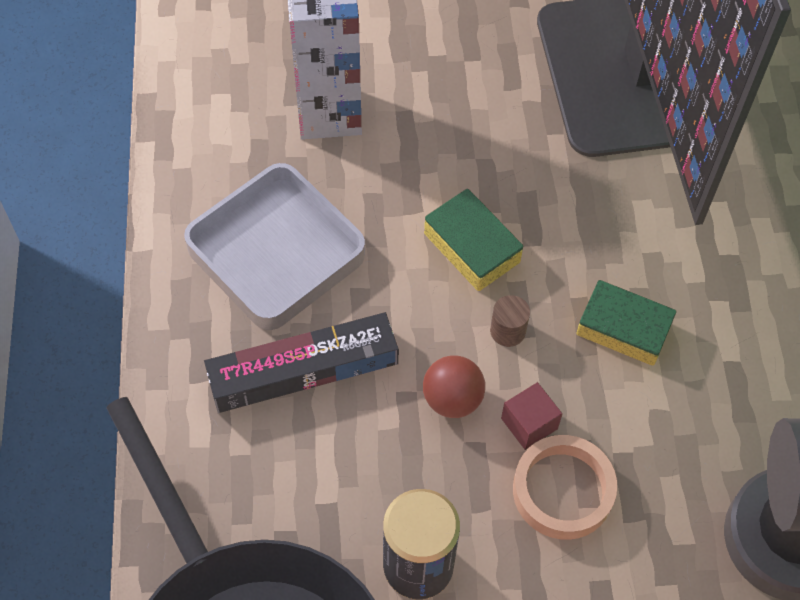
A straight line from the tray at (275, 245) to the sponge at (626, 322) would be thirty-eight centimetres long.
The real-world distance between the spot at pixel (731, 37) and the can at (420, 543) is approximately fifty-two centimetres.
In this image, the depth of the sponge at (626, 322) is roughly one hundred thirty centimetres.
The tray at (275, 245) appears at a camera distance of one hundred thirty-seven centimetres.
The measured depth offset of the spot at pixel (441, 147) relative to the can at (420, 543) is thirty-four centimetres.
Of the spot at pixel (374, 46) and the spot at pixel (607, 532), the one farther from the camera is the spot at pixel (374, 46).
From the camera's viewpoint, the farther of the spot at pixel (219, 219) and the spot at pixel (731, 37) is the spot at pixel (219, 219).
